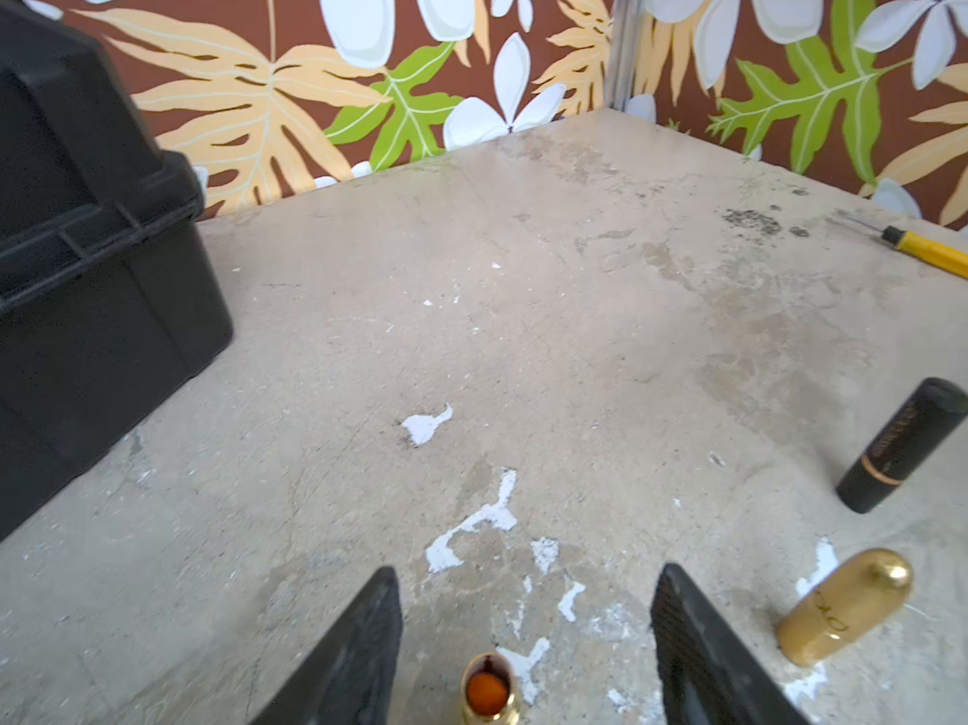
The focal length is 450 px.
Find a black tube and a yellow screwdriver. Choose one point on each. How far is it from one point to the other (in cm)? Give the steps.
Black tube: pixel (939, 404), depth ≈ 19.2 cm
Yellow screwdriver: pixel (935, 253), depth ≈ 41.6 cm
Gap across the image ≈ 22.0 cm
Depth gap = 41.6 - 19.2 = 22.4 cm
Distance = √(gap across the image² + depth gap²) = √(22.0² + 22.4²) = 31.4 cm
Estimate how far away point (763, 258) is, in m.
0.419
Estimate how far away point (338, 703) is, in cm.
6.4
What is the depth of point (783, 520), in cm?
23.5
